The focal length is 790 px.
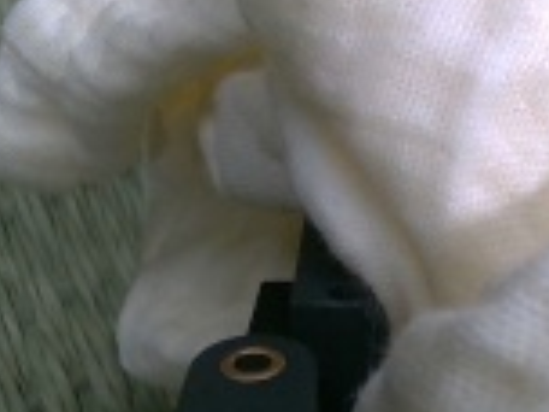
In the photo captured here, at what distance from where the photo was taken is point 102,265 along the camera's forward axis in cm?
20.8

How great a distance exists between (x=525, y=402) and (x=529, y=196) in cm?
2.0

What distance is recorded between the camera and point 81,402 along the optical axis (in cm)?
19.5

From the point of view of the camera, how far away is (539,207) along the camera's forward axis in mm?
70

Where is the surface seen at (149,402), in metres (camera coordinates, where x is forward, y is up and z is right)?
(0.194, -0.047, -0.029)

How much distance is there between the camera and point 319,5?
7.5 centimetres

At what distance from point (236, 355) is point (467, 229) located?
2.6cm

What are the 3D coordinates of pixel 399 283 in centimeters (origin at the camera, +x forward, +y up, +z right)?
(7.6, -0.8, 1.2)

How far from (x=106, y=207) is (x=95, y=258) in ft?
0.048

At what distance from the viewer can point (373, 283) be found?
8.0cm

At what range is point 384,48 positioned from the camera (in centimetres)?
7.4

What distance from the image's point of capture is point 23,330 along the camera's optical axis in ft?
0.658

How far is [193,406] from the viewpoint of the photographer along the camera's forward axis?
71mm

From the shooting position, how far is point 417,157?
7.2 centimetres

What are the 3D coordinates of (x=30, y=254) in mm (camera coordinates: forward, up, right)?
(208, -12, -61)
